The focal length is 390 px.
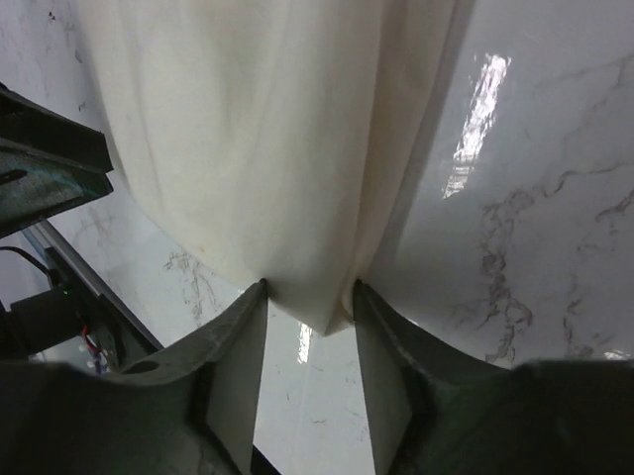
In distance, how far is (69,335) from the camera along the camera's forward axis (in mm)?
437

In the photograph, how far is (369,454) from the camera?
7.17 inches

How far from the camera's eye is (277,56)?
0.416ft

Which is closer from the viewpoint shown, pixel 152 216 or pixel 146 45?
pixel 146 45

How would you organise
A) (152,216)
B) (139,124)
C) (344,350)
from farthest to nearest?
(152,216), (139,124), (344,350)

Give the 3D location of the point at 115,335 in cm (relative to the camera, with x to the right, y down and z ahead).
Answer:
(-20.9, 10.2, 40.2)

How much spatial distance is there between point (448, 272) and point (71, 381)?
0.111 meters

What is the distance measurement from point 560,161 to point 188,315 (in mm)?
247

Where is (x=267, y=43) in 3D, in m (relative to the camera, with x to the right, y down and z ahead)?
(-0.016, -0.067, 0.133)

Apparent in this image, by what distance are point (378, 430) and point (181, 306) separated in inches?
8.52

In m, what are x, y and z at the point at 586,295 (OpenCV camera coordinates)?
(0.070, 0.015, 0.099)

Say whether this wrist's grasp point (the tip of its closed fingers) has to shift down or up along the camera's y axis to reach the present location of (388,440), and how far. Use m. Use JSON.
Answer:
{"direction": "down", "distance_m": 0.021}

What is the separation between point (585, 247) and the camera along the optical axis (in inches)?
3.78

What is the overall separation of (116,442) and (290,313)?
12.5cm

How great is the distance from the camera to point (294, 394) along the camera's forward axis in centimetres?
21.1

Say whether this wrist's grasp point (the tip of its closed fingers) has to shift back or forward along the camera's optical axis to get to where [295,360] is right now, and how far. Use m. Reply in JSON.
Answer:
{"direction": "forward", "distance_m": 0.051}

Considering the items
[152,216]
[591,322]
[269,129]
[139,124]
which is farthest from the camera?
[152,216]

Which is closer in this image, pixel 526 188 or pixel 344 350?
pixel 526 188

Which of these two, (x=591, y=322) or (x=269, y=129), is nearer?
(x=591, y=322)

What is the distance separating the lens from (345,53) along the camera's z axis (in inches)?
4.18

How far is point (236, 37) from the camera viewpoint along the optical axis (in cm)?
14.5

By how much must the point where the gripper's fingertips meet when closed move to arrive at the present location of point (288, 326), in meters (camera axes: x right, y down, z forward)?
(-0.011, 0.023, 0.046)

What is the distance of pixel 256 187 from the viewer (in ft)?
0.500

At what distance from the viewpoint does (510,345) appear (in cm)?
11.8

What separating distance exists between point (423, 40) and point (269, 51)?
0.054 meters

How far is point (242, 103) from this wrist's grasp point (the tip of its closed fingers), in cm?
7.9

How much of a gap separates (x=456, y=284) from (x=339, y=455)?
0.128 metres
